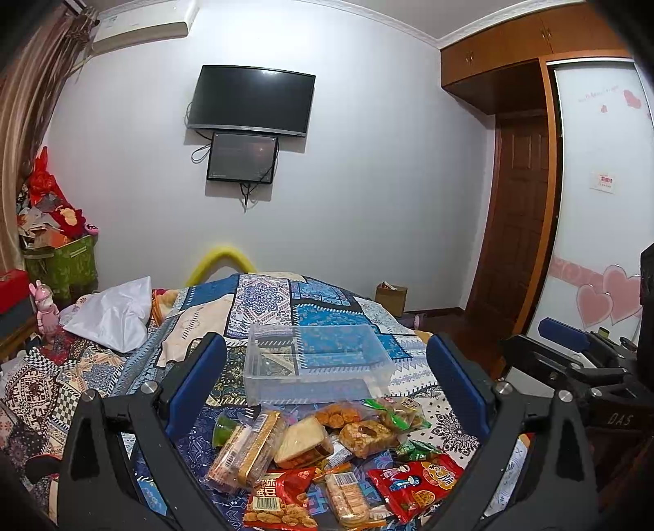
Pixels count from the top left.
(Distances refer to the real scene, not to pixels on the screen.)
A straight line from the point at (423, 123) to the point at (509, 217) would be 1.05 metres long.
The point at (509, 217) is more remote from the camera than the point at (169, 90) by 0.64 metres.
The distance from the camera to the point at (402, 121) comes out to 1.55 metres.
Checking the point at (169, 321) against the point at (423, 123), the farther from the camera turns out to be the point at (423, 123).
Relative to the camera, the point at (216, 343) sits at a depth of 0.10 metres.
